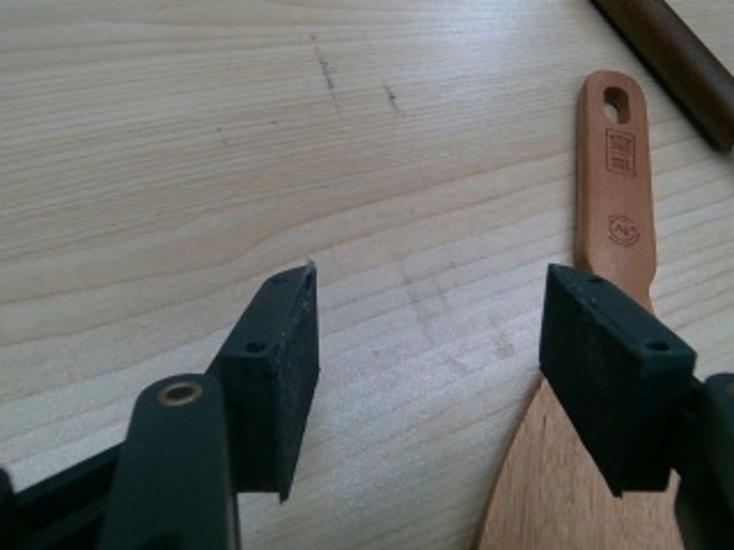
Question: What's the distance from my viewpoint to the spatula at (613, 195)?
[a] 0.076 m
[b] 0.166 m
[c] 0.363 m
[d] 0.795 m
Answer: b

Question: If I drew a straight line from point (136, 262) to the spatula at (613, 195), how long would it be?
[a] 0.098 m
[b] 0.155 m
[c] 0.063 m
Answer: b

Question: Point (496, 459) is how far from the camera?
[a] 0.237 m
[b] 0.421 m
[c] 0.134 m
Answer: c

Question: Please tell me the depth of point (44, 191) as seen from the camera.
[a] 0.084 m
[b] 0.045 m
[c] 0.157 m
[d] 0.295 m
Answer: c

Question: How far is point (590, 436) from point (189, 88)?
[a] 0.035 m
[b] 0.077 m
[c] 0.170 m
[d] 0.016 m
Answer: c

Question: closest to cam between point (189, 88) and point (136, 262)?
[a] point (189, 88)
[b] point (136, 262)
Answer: b

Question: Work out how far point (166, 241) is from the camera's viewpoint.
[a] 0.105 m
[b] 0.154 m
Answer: b

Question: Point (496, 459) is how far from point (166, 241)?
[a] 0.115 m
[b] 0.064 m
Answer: a

